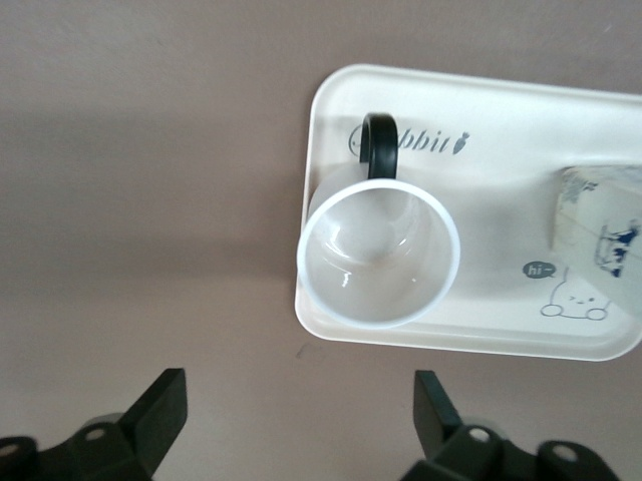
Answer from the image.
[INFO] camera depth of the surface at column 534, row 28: 25.9 centimeters.
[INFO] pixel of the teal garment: Not visible.
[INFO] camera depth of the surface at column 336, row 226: 30.8 centimeters.
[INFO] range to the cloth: No cloth visible.
